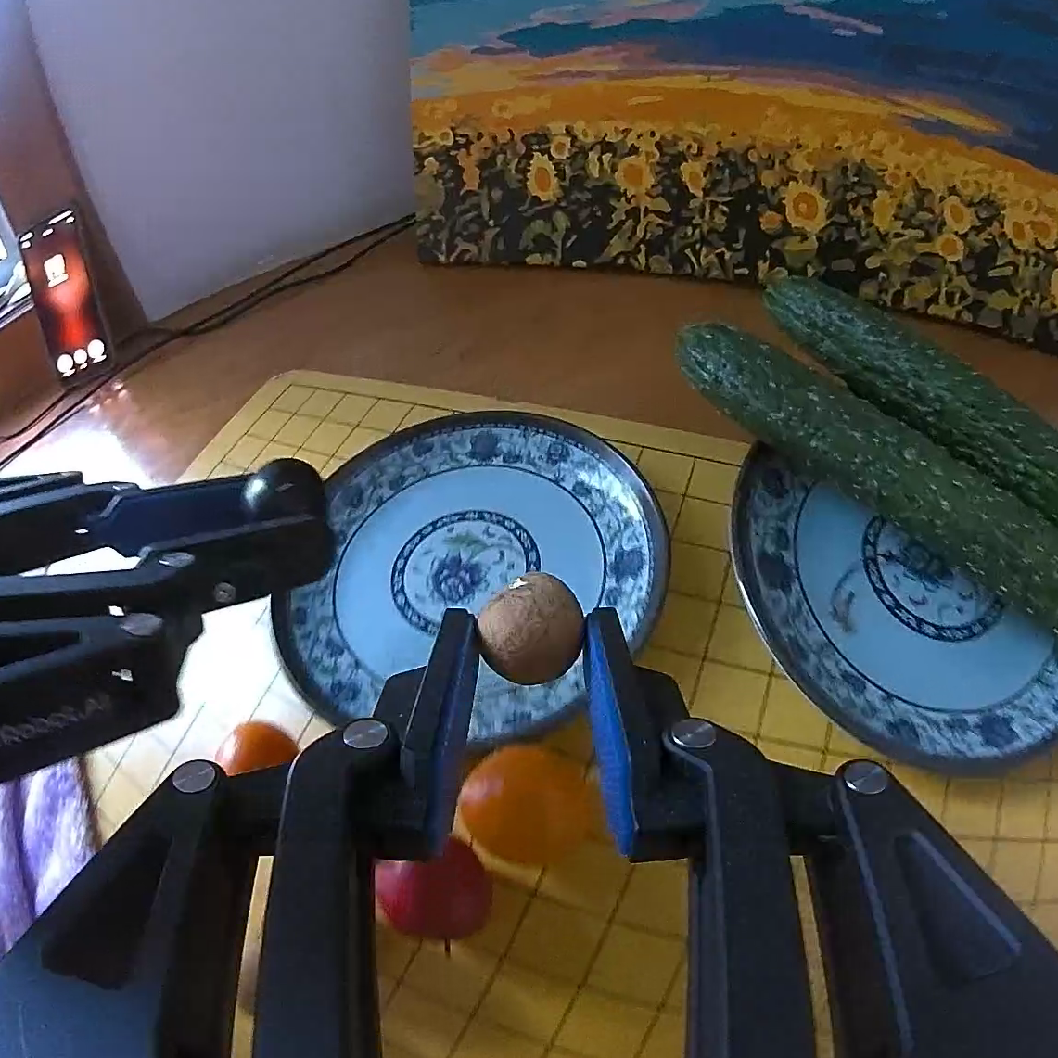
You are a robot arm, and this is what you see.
right or left: where does the small brown round fruit seen at (530, 627) have to go to get to the sunflower painting seen at (746, 117)?
Right
On the screen, to get to the red fruit seen at (436, 891), which vertical direction does the dark fruit seen at (283, 490) need to take?
Down
Direction check: does moving the lit phone seen at (67, 293) to the red fruit seen at (436, 891) mean going left or right in the image?
Right
To place the sunflower painting seen at (746, 117) at the dark fruit seen at (283, 490), which direction across the image would it travel, left or right?
Left
